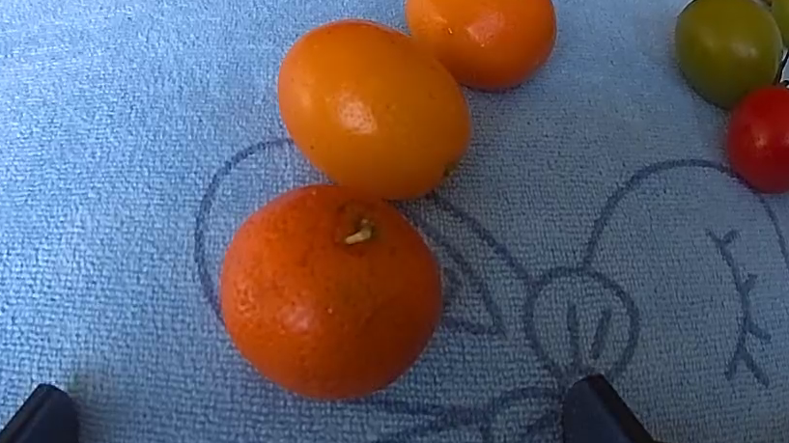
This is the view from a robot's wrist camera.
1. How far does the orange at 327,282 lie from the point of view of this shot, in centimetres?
The depth of the orange at 327,282 is 9.1 cm.
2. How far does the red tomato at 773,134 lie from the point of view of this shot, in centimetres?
The depth of the red tomato at 773,134 is 11.9 cm.
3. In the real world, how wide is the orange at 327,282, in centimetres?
For the orange at 327,282, the width is 3.7 cm.
